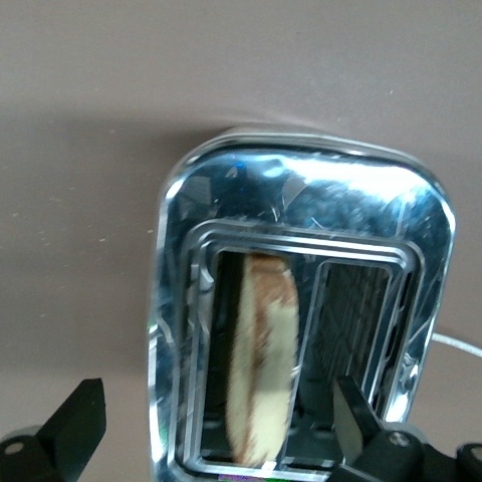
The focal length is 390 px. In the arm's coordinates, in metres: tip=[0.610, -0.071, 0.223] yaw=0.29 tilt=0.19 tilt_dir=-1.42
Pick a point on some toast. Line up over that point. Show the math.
Toast: pixel (263, 362)
Where the gripper would land: (226, 327)
Offset right in the image: about 0.019 m
Offset up in the image: about 0.001 m
Image right, in the arm's axes = (cos(yaw), sin(yaw)) = (cos(0.29), sin(0.29)) = (0.958, 0.286)
Image up, in the arm's axes = (-sin(yaw), cos(yaw)) = (-0.286, 0.958)
Move = offset right * image right + offset up * image up = 0.019 * (0.958, 0.286) + 0.001 * (-0.286, 0.958) = (0.018, 0.006) m
New position = tip + move = (0.610, -0.071) + (0.018, 0.006) = (0.628, -0.065) m
Length of the move = sqrt(0.018^2 + 0.006^2) = 0.019 m
Lined up already (within 0.02 m)? 0.019 < 0.02, so yes
